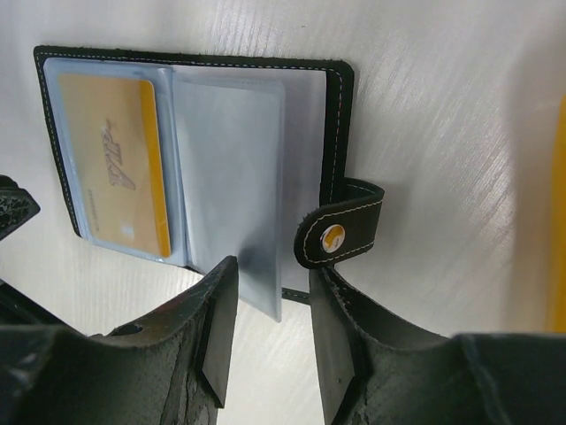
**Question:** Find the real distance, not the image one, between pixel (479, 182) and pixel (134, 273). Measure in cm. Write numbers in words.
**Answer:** eighteen centimetres

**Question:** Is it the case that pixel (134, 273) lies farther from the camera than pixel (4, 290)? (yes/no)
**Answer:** no

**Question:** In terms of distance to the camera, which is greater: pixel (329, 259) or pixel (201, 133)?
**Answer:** pixel (201, 133)

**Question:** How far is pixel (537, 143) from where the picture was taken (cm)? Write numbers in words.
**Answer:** eleven centimetres

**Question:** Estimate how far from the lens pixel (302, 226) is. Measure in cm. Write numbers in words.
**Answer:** eleven centimetres

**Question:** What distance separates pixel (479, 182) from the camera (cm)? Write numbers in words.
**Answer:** twelve centimetres

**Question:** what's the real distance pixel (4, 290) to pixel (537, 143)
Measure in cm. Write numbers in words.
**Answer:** thirty-six centimetres

